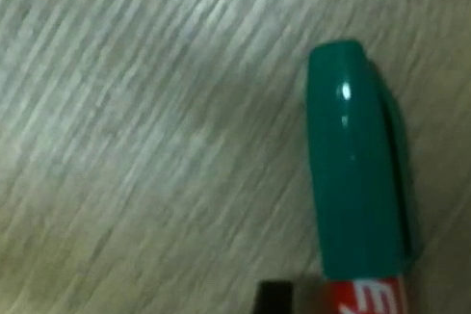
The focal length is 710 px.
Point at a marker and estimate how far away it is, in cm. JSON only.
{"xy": [355, 125], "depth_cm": 15.6}
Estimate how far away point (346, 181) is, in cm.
15.8
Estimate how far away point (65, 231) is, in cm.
17.8
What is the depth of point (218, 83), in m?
0.17
